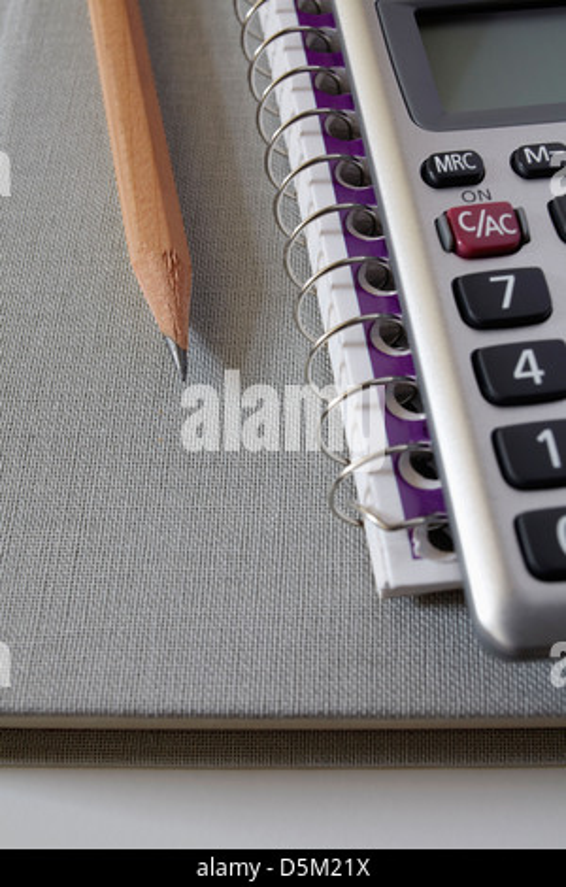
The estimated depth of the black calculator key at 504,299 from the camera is 218 millimetres.
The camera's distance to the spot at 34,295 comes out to 250 millimetres.
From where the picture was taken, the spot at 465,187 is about 232 millimetres away.
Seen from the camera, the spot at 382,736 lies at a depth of 223 millimetres.
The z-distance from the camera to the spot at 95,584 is 222 millimetres.
